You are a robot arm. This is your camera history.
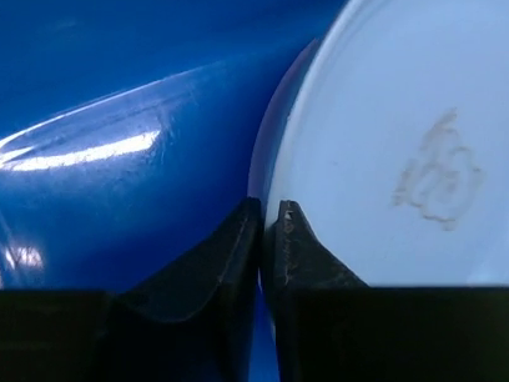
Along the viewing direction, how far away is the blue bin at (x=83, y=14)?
5.4 in.

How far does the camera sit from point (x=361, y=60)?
6.0 in.

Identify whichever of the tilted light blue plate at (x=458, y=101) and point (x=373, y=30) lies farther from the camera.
The tilted light blue plate at (x=458, y=101).

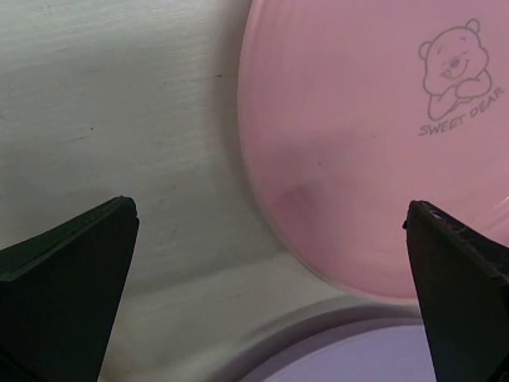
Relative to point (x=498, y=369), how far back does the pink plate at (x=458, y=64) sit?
4.6 in.

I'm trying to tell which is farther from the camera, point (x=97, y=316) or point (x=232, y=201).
Point (x=232, y=201).

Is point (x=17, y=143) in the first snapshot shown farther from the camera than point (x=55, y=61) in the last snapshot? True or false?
True.

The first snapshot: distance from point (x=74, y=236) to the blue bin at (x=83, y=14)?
3.7 in.

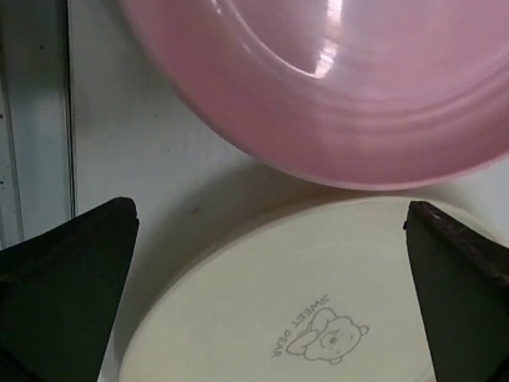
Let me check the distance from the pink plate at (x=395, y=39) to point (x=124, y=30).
3.9 in.

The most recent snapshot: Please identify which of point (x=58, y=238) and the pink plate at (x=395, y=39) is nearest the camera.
Point (x=58, y=238).

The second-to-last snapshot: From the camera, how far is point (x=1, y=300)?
3.4 in.

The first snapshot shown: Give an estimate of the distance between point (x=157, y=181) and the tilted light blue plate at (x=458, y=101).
5.0 in.

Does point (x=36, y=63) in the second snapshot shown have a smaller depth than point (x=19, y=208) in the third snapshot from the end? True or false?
True.

